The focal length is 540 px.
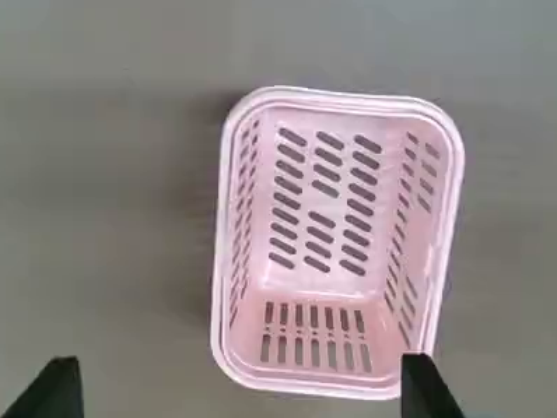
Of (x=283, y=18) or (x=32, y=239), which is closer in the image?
(x=283, y=18)

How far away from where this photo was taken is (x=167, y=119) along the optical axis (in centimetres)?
59.3

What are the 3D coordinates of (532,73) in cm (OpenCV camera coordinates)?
(26.9, -14.4, 56.3)

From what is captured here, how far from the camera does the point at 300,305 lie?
2.063ft

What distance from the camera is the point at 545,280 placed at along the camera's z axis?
63.3cm

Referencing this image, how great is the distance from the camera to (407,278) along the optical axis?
537 mm

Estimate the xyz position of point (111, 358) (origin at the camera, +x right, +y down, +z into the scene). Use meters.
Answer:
(-0.208, 0.185, 0.686)

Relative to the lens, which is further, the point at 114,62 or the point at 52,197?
the point at 52,197

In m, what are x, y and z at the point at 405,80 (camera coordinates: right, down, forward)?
(0.135, -0.138, 0.571)

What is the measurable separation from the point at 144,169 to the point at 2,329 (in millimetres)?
281

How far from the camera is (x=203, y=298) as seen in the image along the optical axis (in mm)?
657

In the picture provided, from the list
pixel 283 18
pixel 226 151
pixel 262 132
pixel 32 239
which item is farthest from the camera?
pixel 32 239

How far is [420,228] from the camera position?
1.657 ft

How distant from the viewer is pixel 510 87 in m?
0.569

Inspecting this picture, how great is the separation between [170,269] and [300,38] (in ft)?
1.001

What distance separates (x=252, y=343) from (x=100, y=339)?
0.773ft

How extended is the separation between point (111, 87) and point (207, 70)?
0.109m

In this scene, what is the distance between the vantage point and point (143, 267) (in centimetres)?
64.8

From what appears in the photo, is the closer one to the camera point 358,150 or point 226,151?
point 226,151

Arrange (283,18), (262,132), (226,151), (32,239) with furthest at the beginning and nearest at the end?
(32,239), (262,132), (283,18), (226,151)

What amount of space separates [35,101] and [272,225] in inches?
11.77

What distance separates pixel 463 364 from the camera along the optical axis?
2.196 feet

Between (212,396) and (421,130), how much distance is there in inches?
16.63
